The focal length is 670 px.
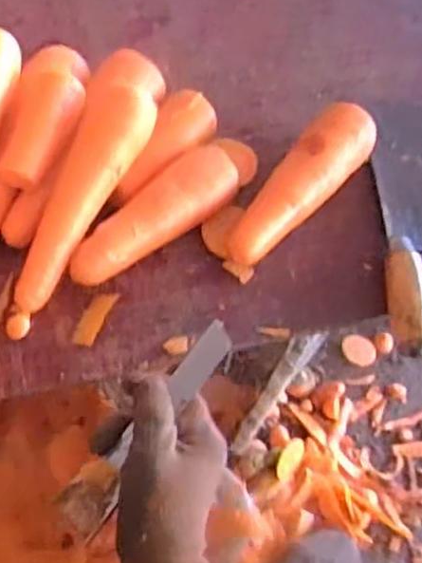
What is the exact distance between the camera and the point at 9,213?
0.53 metres

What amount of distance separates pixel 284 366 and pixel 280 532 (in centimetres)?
26.7

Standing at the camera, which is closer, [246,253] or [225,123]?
[246,253]

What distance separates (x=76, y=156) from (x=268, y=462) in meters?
0.46

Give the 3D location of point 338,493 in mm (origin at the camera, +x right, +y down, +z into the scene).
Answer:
(146, 249, 790)

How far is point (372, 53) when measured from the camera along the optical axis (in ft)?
2.31

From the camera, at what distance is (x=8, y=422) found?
56.6 cm

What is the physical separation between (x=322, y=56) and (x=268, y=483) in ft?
1.55

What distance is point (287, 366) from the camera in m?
0.60

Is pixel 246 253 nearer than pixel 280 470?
Yes

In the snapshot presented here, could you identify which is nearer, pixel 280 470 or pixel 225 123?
pixel 225 123

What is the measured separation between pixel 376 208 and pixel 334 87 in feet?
0.48

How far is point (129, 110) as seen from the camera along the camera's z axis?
516 mm

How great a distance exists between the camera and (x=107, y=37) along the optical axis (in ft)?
2.19

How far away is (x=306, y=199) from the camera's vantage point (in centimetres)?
55.8

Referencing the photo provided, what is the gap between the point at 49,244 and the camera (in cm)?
50.7

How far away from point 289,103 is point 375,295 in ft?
0.72

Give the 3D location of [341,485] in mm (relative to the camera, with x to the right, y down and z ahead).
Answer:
(151, 240, 791)

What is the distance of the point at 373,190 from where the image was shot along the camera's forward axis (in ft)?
1.99

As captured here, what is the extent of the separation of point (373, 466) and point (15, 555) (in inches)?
19.22

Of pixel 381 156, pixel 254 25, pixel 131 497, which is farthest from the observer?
pixel 254 25

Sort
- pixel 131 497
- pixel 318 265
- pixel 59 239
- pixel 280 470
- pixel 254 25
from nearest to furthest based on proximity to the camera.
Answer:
pixel 131 497
pixel 59 239
pixel 318 265
pixel 254 25
pixel 280 470

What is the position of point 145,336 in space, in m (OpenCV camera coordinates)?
(-0.052, 0.043, 0.516)
